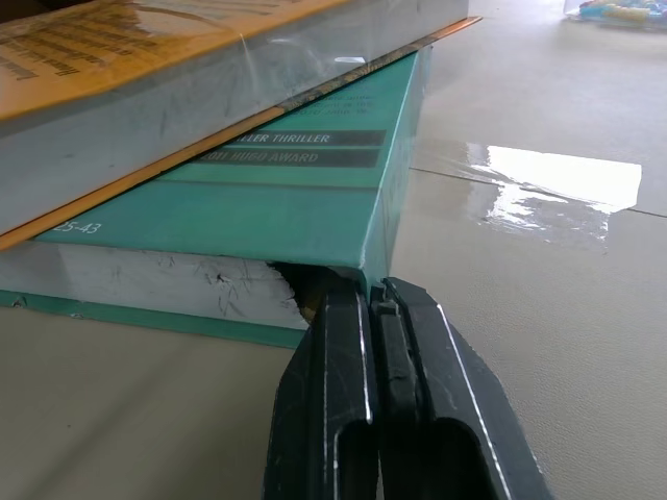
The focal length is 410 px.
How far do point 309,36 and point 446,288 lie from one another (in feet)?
0.305

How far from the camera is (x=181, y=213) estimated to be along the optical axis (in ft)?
0.343

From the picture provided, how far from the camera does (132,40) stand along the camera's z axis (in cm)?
12.8

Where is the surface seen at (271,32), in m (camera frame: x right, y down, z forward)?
(-0.017, -0.066, 0.125)

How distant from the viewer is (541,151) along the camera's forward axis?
0.547 feet

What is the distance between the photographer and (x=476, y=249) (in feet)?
0.426

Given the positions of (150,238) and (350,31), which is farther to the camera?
(350,31)

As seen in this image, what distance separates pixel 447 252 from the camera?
0.130m

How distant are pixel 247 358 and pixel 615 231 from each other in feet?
0.390

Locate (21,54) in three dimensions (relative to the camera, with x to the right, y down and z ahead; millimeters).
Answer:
(-101, -65, 135)

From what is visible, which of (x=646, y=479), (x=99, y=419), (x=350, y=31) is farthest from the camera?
(x=350, y=31)

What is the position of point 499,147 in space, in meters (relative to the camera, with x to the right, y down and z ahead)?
(0.072, -0.043, 0.172)

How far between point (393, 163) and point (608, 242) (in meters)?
0.071

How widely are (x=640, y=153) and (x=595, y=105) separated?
0.043 m

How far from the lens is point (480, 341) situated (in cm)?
10.4

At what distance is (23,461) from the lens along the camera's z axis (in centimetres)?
9.6

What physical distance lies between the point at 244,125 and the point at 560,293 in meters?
0.106

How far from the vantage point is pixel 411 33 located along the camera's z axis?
173 mm

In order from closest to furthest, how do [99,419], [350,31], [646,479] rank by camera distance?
[646,479]
[99,419]
[350,31]

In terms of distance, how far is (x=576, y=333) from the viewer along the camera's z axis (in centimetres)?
10.3

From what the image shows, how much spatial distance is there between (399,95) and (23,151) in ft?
0.371

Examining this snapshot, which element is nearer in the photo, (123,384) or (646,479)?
(646,479)
